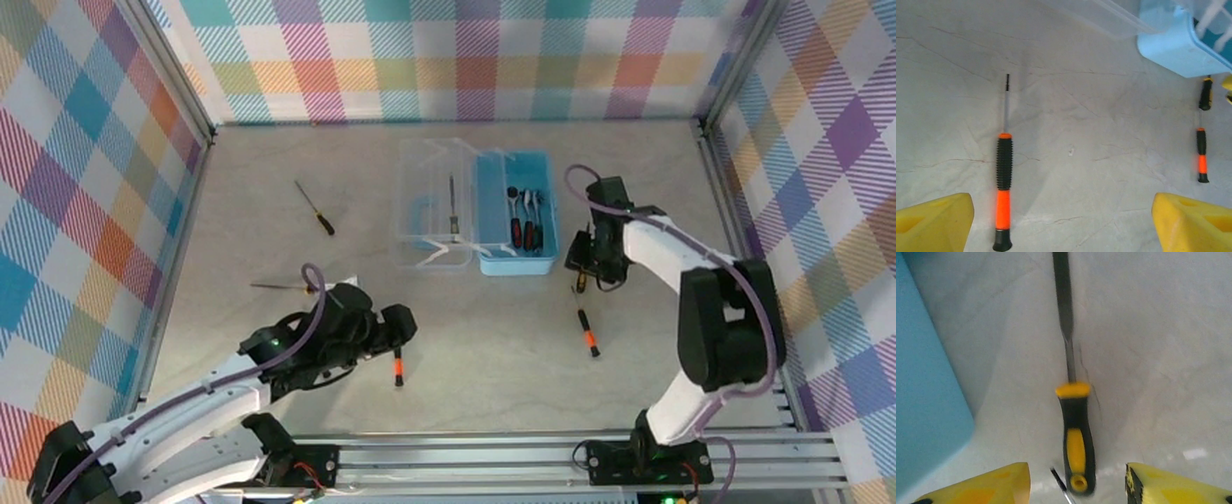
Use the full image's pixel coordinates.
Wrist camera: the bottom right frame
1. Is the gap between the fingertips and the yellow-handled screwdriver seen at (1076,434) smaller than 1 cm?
Nope.
